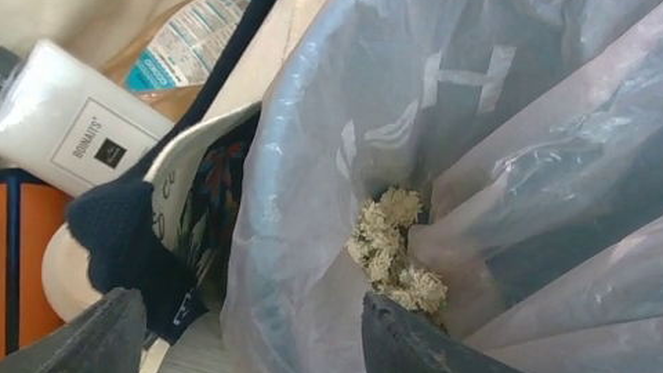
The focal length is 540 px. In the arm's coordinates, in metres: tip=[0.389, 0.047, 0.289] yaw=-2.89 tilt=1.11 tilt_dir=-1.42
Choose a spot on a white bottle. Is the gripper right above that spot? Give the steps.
White bottle: pixel (64, 123)
Where the gripper would land: (251, 304)
Gap right in the picture ≈ -0.082 m
Gap up in the picture ≈ 0.123 m
Picture right, in the arm's axes = (cos(yaw), sin(yaw)) = (cos(-2.89), sin(-2.89)) = (-0.969, -0.249)
Picture up, in the arm's axes = (-sin(yaw), cos(yaw)) = (0.249, -0.969)
Move = gap right * picture right + gap up * picture up = -0.082 * (-0.969, -0.249) + 0.123 * (0.249, -0.969) = (0.110, -0.099) m
Goal = tip + move = (0.389, 0.047) + (0.110, -0.099) = (0.499, -0.052) m
Distance to move = sqrt(0.110^2 + (-0.099)^2) = 0.148 m
Lined up (within 0.02 m)? 0.148 >= 0.02, so no
